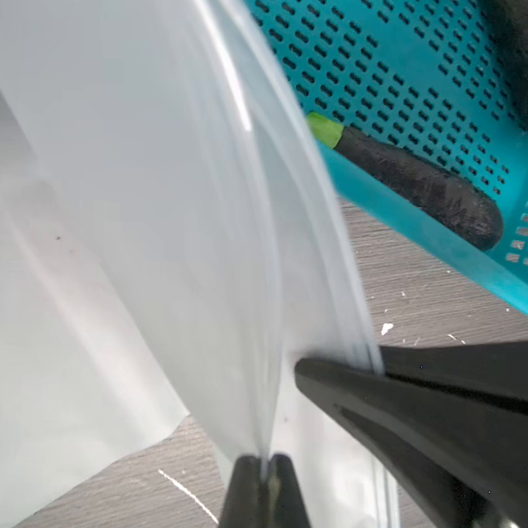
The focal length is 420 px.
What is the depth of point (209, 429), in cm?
10.8
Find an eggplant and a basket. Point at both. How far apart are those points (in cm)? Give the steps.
Eggplant: pixel (419, 187), depth ≈ 26.9 cm
Basket: pixel (358, 40), depth ≈ 28.4 cm
Offset across the image ≈ 10.0 cm
Depth offset = 28.4 − 26.9 = 1.5 cm
Distance = √(offset across the image² + depth offset²) = √(10.0² + 1.5²) = 10.1 cm
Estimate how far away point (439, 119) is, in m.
0.313
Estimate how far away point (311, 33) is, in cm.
27.1
